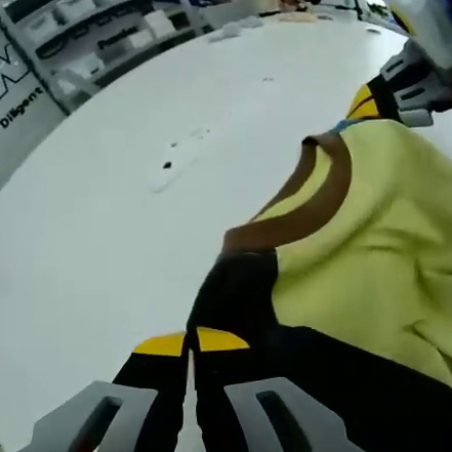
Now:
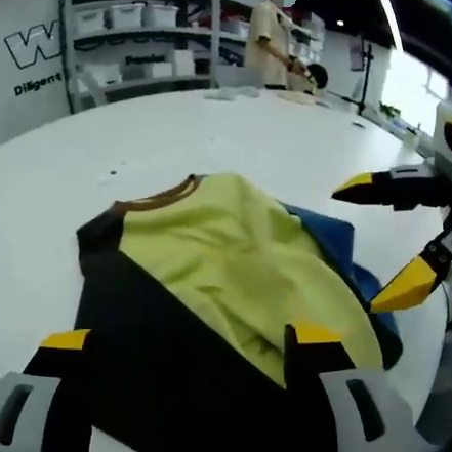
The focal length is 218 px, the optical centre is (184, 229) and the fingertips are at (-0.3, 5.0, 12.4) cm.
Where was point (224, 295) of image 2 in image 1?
[431, 327]
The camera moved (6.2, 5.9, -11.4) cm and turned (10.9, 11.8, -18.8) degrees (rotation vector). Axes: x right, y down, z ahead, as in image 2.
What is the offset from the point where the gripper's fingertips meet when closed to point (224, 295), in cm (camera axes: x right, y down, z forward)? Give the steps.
Same point in image 1: (431, 327)
Lens distortion: too large to triangulate
Depth ≈ 18.1 cm
Right of the camera ≈ 3.5 cm
Down from the camera ≈ 5.7 cm
From the fingertips = (right, down, depth) − fingertips = (3.5, 5.7, 18.1) − (-0.3, 5.0, 12.4) = (3.8, 0.7, 5.7) cm
Between the fingers? no
